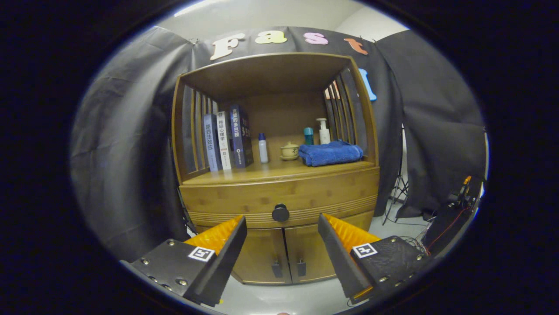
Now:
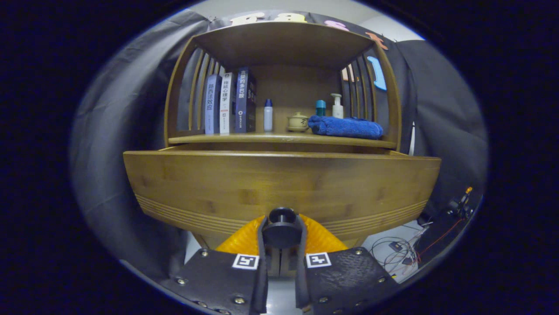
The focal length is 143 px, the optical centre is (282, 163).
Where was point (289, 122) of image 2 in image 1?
[282, 152]
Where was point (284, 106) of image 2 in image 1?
[276, 135]
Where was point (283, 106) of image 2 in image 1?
[275, 136]
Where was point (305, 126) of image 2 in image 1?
[296, 155]
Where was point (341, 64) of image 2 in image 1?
[322, 84]
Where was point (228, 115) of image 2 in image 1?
[227, 153]
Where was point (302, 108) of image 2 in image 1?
[292, 135]
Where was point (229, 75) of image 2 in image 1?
[222, 114]
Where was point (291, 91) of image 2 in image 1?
[280, 120]
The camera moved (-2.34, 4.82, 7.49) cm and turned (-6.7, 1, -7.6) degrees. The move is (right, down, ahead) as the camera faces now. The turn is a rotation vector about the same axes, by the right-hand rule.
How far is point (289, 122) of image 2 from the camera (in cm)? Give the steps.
In image 1: (282, 152)
Lens distortion: too large to triangulate
Depth by eye: about 50.0 cm
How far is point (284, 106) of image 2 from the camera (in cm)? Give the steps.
In image 1: (276, 135)
Lens distortion: too large to triangulate
Depth by eye: about 56.1 cm
